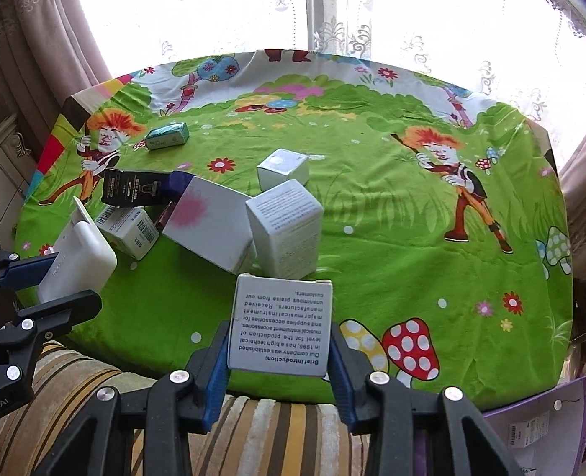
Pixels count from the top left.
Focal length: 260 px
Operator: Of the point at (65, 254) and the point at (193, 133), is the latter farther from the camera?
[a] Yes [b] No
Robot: [a] Yes
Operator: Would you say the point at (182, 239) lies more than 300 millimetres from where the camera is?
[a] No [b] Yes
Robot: [a] No
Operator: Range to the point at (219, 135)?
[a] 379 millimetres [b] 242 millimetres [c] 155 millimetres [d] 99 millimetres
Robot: [a] 379 millimetres
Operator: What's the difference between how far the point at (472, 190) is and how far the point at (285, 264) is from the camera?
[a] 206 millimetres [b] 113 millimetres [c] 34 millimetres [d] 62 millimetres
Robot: [b] 113 millimetres
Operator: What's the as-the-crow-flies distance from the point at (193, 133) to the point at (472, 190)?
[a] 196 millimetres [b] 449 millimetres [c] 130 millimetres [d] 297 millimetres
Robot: [b] 449 millimetres
